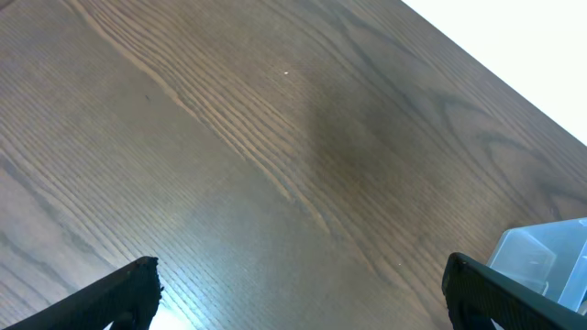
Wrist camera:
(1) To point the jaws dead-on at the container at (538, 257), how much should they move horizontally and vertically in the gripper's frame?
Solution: right: 32.5 cm; down: 21.0 cm
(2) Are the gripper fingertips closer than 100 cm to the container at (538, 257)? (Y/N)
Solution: Y
